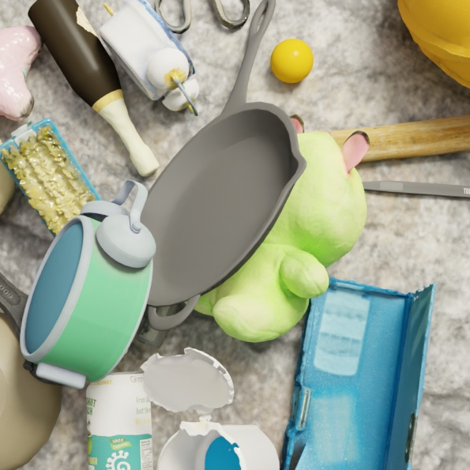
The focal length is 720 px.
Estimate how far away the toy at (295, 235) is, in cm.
61.1
